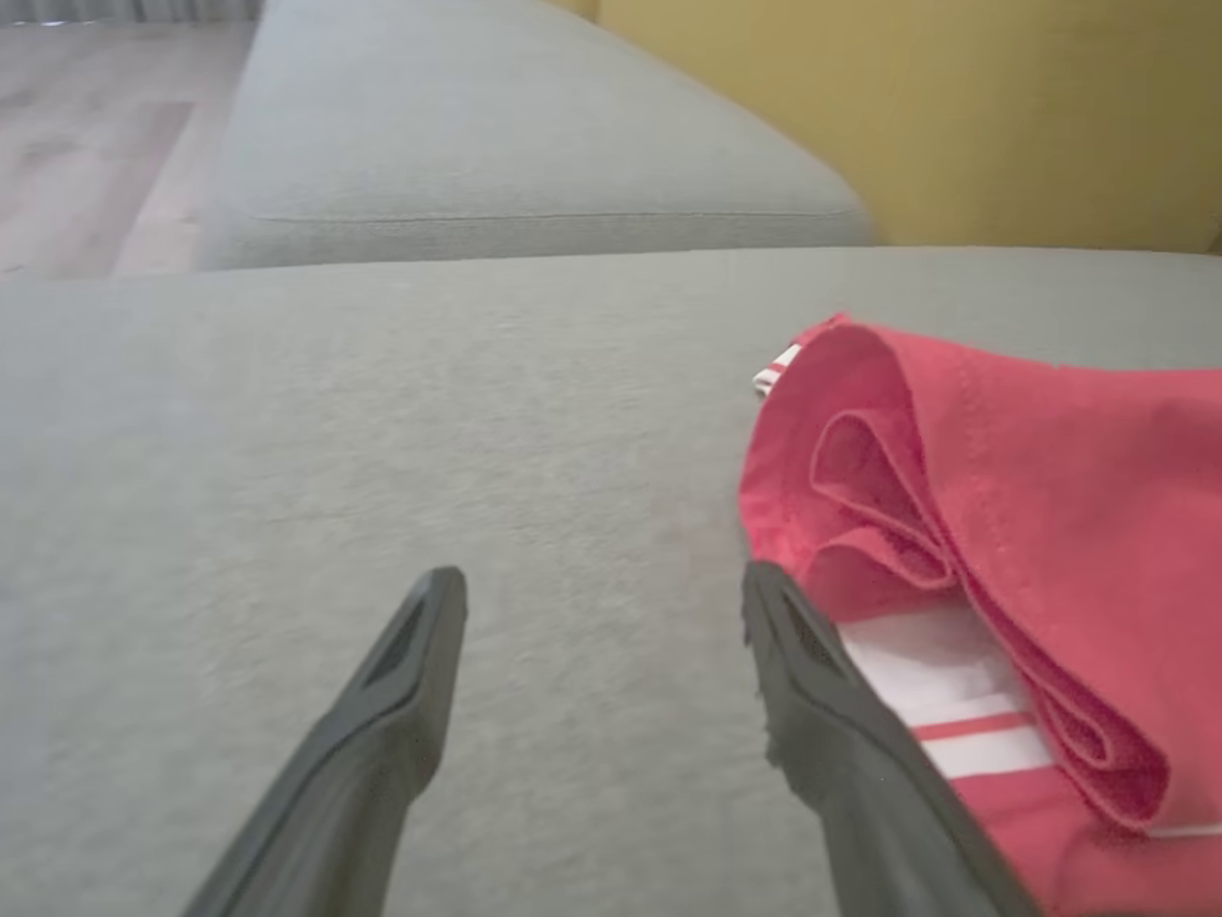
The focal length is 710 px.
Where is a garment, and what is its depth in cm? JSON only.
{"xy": [1188, 552], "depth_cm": 15.3}
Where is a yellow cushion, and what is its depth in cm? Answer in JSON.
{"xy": [973, 105], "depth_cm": 54.7}
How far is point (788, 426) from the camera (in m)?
0.184
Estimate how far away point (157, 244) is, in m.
1.180
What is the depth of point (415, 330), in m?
0.272
